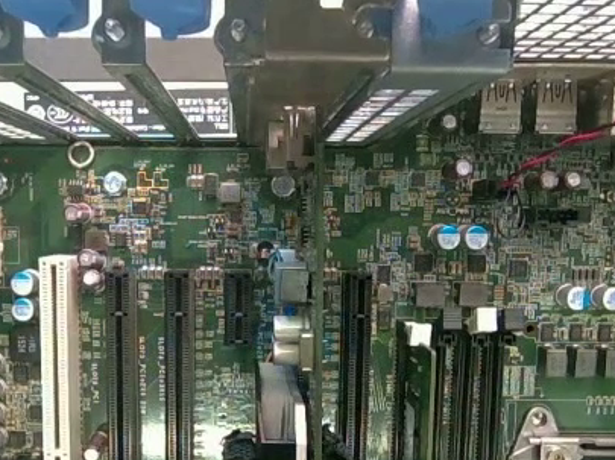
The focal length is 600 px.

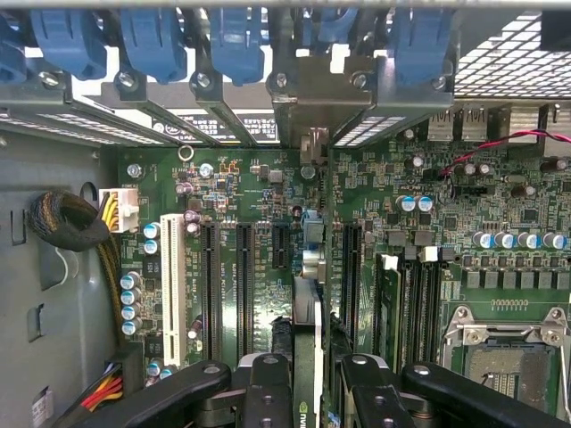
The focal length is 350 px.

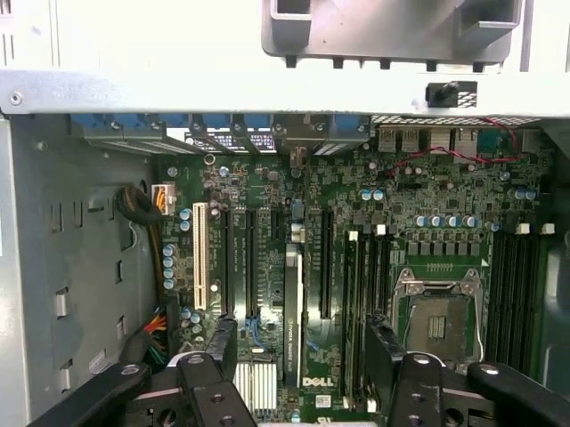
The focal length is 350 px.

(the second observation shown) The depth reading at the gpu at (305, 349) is 5 in.
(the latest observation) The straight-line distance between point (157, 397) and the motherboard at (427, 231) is 10 in.
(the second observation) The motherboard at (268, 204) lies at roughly 8 in from the camera.
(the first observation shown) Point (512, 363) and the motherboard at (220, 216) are 5 in apart.
